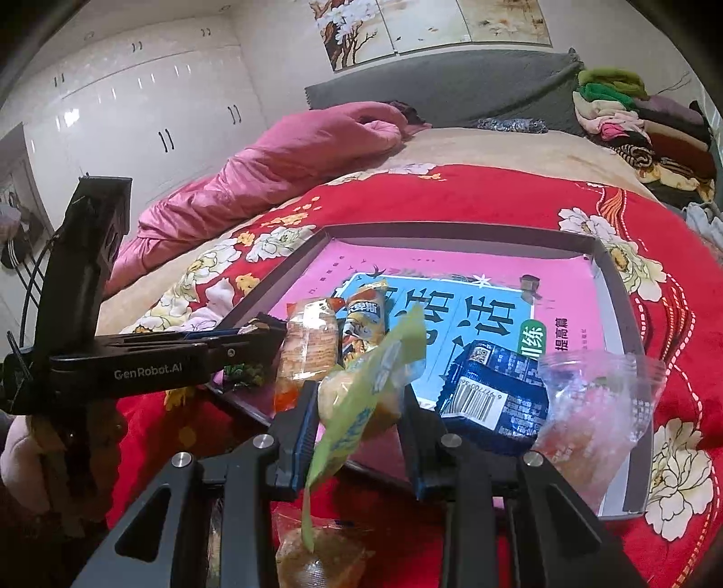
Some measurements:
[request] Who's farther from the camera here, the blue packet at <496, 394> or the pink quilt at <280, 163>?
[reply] The pink quilt is more distant.
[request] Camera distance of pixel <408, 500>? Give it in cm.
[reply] 10.3 cm or so.
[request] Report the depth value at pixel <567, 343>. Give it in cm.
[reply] That's 14.4 cm.
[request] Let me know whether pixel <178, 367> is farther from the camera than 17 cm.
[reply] no
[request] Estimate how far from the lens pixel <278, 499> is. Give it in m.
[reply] The camera is 0.065 m from pixel <278, 499>.
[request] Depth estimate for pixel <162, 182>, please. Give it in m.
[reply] The depth is 1.661 m.
